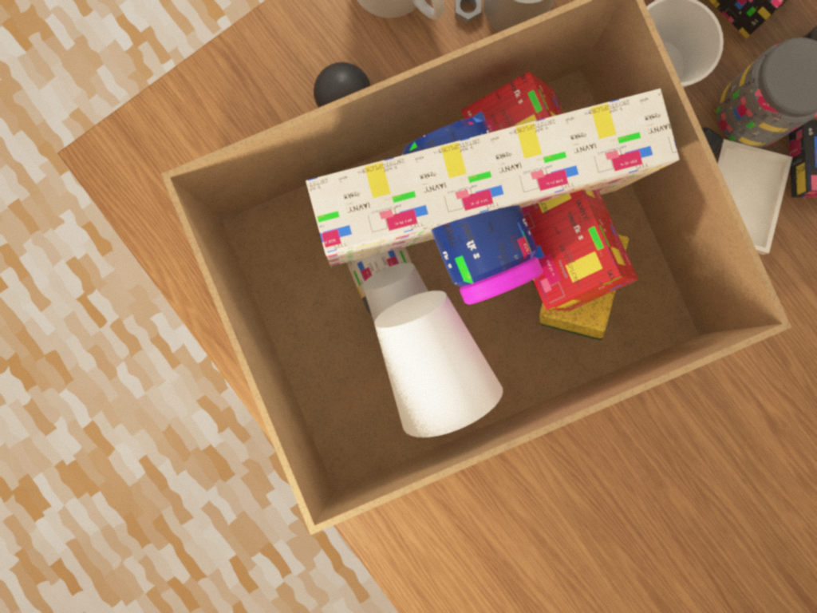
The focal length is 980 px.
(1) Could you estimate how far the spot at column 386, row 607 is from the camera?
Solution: 1547 mm
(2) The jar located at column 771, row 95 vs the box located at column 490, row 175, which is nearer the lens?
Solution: the box
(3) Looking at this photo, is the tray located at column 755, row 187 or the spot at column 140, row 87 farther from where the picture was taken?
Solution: the spot at column 140, row 87
